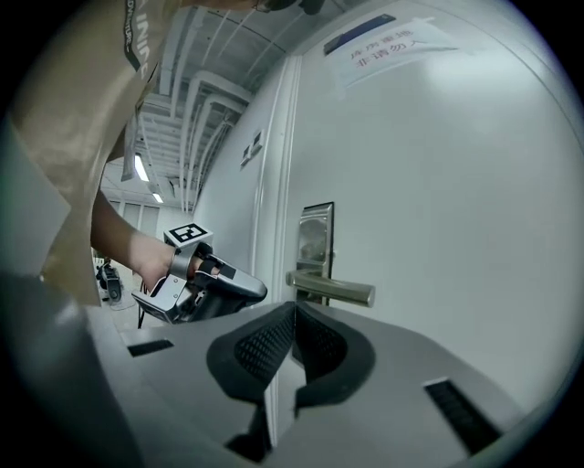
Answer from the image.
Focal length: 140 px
Looking at this photo, what's the depth of the marker cube @ (186, 235)?
18.4 centimeters
What distance separates pixel (248, 194) from the camera?
50.4 centimeters
How far would I have to move to get from the marker cube @ (186, 235) to pixel (248, 194) in a straight line?
35.6 centimeters
Depth to pixel (310, 313), please.
8.3 centimeters
I want to know how far pixel (179, 291) is from the camera.
13.6 centimeters
